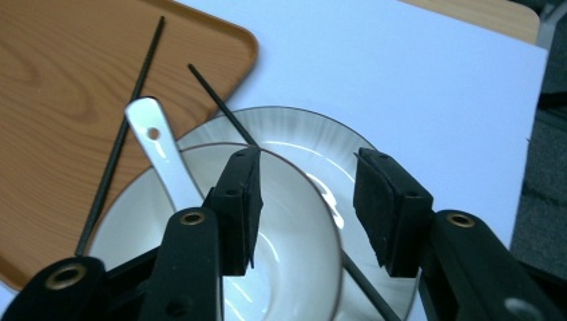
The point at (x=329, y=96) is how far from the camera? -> Approx. 257 mm
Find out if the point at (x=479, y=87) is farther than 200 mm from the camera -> Yes
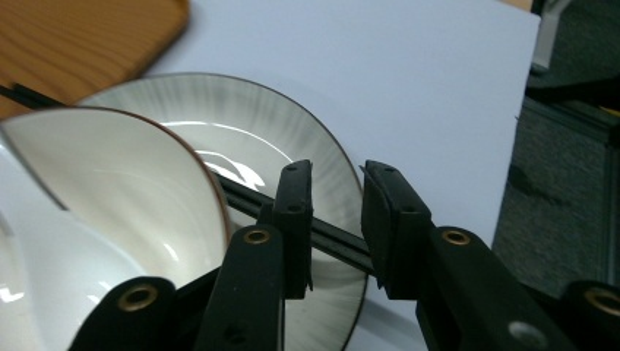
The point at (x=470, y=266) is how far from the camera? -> Approx. 61 mm
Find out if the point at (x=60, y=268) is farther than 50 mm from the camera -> Yes
